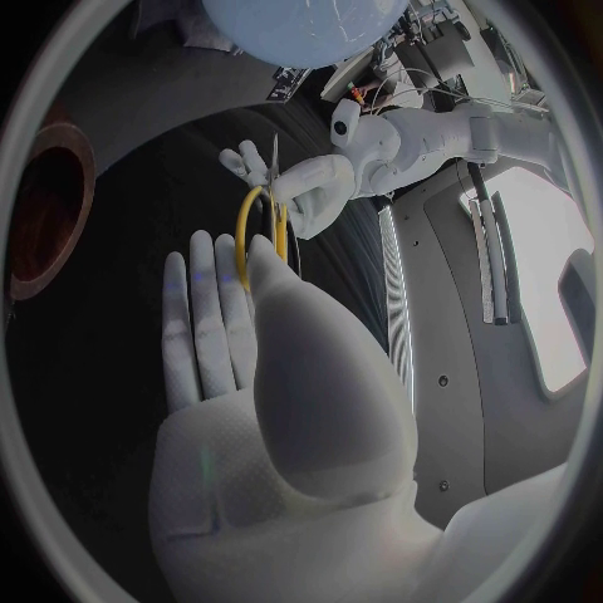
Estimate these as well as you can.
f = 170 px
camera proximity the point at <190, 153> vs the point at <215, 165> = point at <190, 153>
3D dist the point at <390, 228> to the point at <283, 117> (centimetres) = 202
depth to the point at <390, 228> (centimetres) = 234
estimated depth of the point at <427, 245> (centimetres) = 164
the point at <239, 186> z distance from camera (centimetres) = 67
